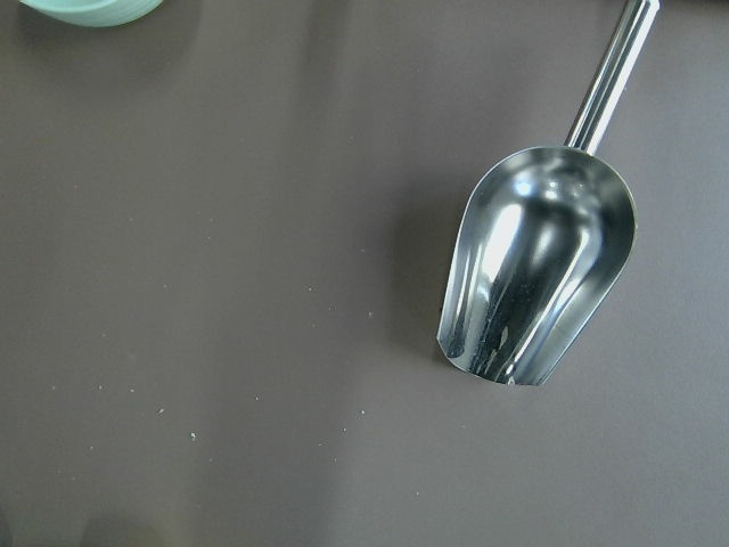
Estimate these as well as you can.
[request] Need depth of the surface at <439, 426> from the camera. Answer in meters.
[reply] 0.336 meters
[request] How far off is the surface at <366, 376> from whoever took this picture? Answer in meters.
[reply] 0.341 meters
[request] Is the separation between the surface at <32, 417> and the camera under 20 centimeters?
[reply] no
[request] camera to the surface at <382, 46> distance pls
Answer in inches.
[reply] 14.1 inches
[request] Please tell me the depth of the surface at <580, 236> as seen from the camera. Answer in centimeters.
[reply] 31.1 centimeters
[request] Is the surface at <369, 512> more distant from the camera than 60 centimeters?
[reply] no
